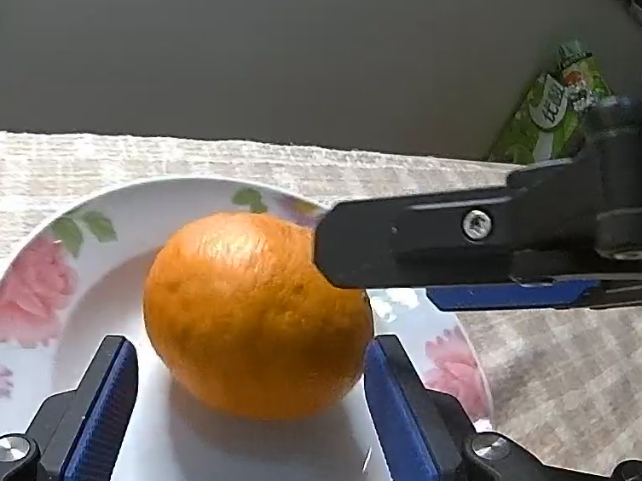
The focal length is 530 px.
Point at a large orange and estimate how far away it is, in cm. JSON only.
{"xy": [245, 320], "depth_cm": 13.3}
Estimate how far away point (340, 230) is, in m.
0.11
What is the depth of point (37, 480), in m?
0.07
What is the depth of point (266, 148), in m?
0.32
